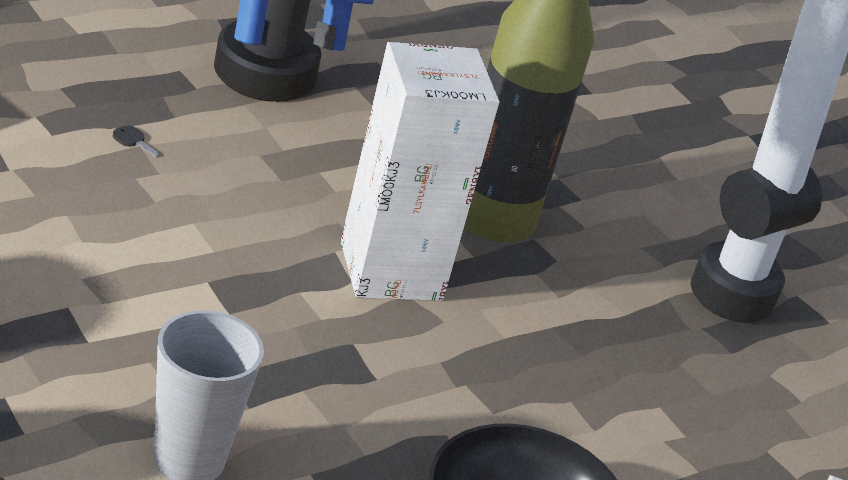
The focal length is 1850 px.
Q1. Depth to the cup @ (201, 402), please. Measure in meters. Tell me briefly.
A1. The camera is separated from the cup @ (201, 402) by 1.19 m.

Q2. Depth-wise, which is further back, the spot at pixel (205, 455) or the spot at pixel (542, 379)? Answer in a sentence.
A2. Looking at the spot at pixel (205, 455) and the spot at pixel (542, 379), the one further back is the spot at pixel (542, 379).

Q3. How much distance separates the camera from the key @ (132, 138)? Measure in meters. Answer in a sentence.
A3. The distance between the lens and the key @ (132, 138) is 1.54 m.

